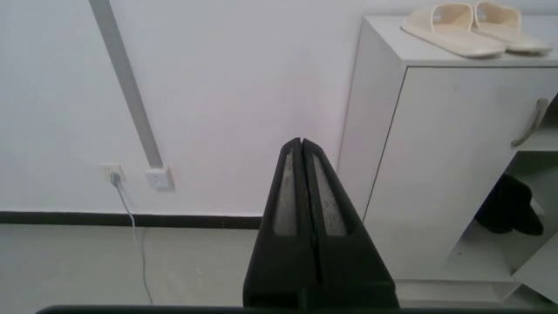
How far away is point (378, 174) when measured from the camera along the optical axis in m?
0.609

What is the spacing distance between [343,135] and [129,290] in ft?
3.028

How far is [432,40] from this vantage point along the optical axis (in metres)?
0.512

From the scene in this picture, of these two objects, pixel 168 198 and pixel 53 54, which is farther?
pixel 168 198

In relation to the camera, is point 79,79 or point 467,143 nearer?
point 467,143

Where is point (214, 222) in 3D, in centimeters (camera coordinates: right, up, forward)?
(-26.0, -25.5, 114.9)

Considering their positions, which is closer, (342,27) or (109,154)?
(342,27)

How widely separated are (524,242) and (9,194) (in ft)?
5.899

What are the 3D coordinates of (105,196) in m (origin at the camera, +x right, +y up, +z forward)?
(-0.660, -0.141, 1.078)

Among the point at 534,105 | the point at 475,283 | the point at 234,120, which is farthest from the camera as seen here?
the point at 475,283

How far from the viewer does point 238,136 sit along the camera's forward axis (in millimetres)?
914

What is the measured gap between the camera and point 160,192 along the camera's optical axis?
106.6 centimetres

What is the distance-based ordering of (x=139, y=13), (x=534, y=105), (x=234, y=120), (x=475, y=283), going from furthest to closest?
1. (x=475, y=283)
2. (x=234, y=120)
3. (x=139, y=13)
4. (x=534, y=105)

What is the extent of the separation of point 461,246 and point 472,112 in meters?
0.671

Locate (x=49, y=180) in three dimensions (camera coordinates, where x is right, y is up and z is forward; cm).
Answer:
(-84.0, -7.4, 102.9)

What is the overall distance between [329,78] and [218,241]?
2.476 ft

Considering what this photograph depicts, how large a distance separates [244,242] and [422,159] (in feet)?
2.551

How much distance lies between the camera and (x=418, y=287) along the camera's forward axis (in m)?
1.045

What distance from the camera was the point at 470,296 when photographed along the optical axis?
1.037m

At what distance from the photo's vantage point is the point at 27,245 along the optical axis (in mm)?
1109

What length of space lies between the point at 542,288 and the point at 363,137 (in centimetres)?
76.7

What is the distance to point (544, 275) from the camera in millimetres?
838

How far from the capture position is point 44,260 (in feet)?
3.512
